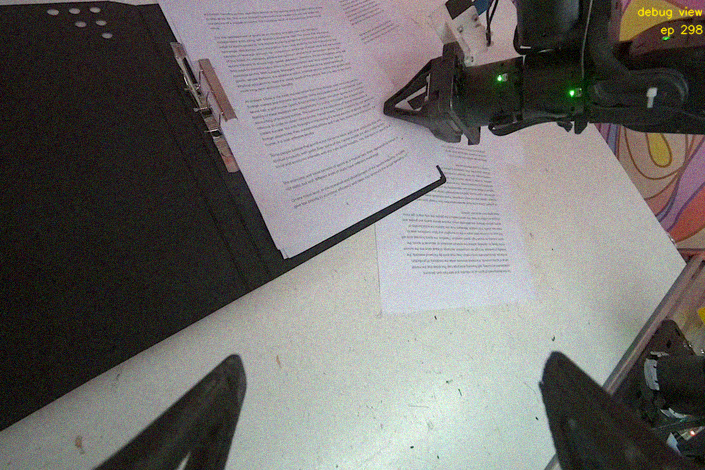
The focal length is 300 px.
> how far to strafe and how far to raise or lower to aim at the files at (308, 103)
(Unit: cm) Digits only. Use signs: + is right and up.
(-9.2, 2.8)
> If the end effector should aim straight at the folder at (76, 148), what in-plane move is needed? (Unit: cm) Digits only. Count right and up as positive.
(-25.5, 1.5)
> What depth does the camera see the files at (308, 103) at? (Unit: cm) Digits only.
35.1
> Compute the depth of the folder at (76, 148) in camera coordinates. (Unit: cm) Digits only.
24.5
